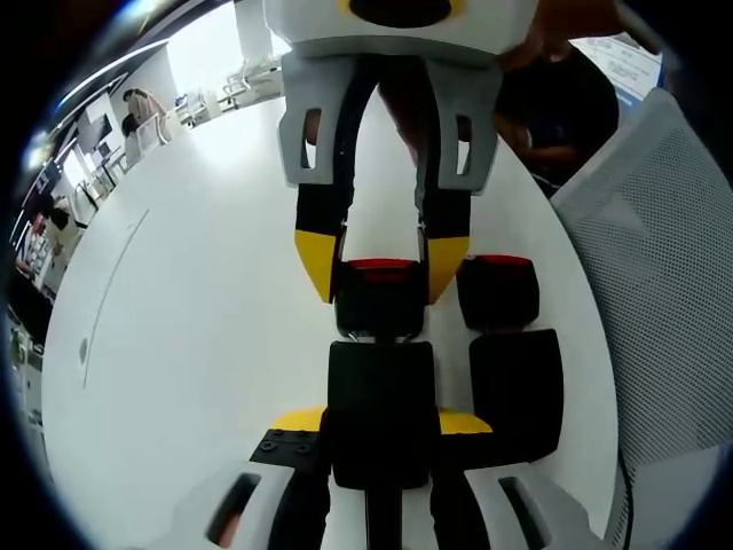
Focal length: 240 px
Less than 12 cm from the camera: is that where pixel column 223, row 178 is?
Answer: no
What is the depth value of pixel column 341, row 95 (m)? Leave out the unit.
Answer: 0.072
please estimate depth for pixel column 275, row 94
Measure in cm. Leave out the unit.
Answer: 216.4
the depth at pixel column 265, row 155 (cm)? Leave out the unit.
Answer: 24.9
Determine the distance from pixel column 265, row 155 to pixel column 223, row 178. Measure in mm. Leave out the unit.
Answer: 60
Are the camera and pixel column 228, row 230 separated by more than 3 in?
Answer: yes
